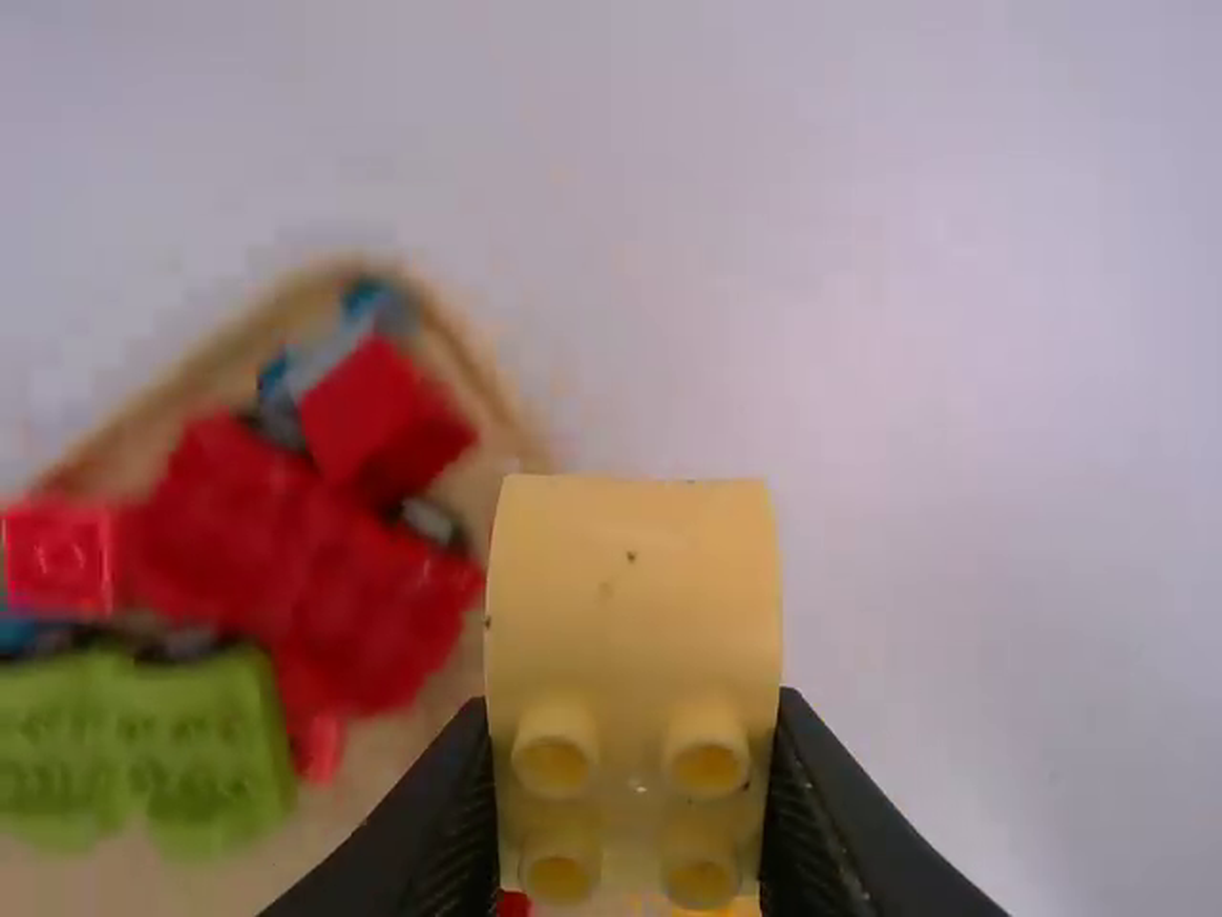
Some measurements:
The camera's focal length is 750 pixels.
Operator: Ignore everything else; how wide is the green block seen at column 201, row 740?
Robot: Approx. 1.9 inches
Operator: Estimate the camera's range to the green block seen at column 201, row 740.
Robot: Approx. 8.1 inches
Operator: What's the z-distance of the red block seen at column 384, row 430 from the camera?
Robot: Approx. 7.6 inches
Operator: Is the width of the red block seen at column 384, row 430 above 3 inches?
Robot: No
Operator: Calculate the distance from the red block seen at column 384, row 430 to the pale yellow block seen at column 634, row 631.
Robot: Approx. 5.2 inches
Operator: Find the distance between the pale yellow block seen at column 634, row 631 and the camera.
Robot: Approx. 3.1 inches
